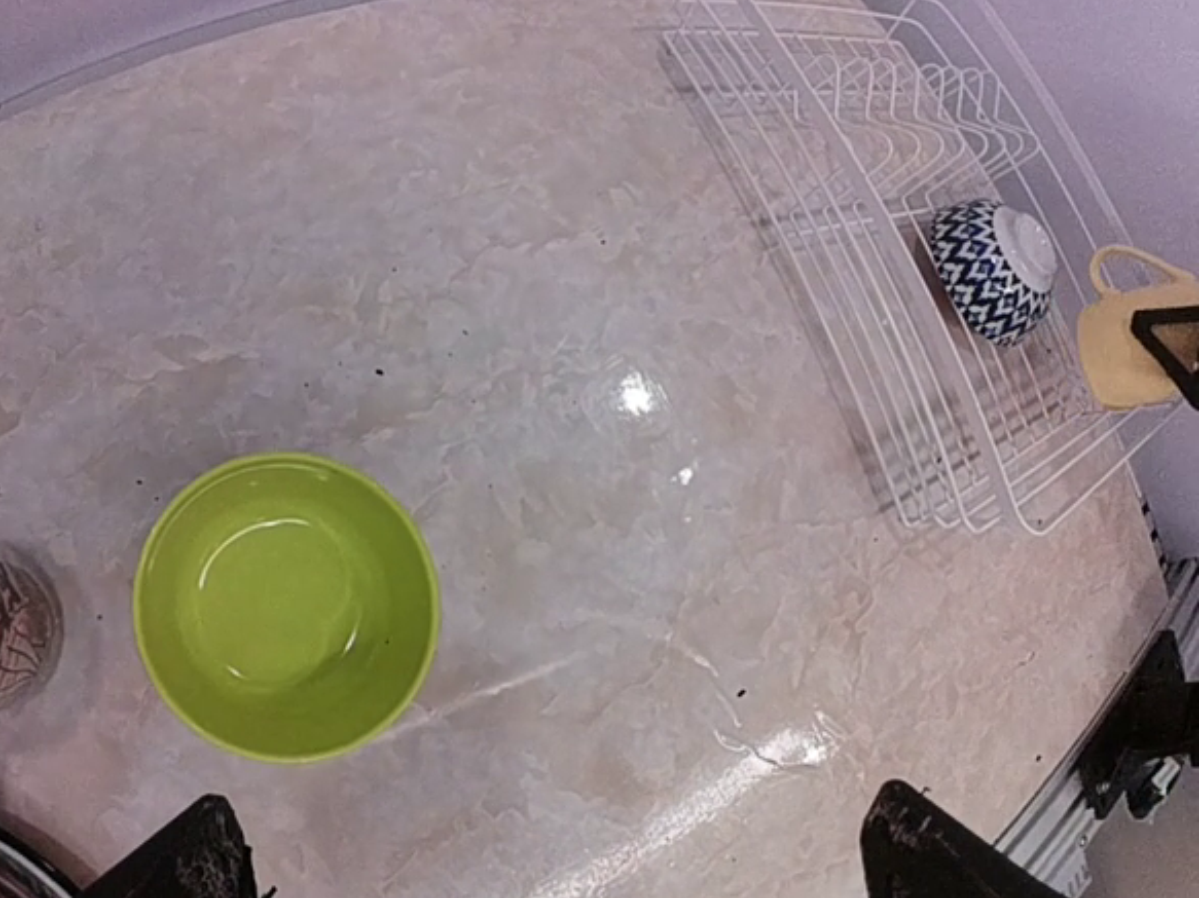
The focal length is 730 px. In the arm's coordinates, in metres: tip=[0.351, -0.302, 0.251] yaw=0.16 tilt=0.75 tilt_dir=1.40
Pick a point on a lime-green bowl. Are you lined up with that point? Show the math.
Lime-green bowl: pixel (286, 601)
Going straight down, the gripper lands at: (401, 713)
Offset right in the picture ≈ -0.050 m
Offset up in the picture ≈ 0.049 m
Picture right, in the arm's axes = (cos(yaw), sin(yaw)) = (cos(0.16), sin(0.16)) = (0.987, 0.159)
Picture up, in the arm's axes = (-sin(yaw), cos(yaw)) = (-0.159, 0.987)
Move = offset right × picture right + offset up × picture up = -0.050 × (0.987, 0.159) + 0.049 × (-0.159, 0.987) = (-0.057, 0.040) m
Goal = tip + move = (0.351, -0.302) + (-0.057, 0.040) = (0.294, -0.262) m
Distance to move = √((-0.057)² + 0.040²) = 0.070 m
Lined up (within 0.02 m)? 0.070 ≥ 0.02, so no
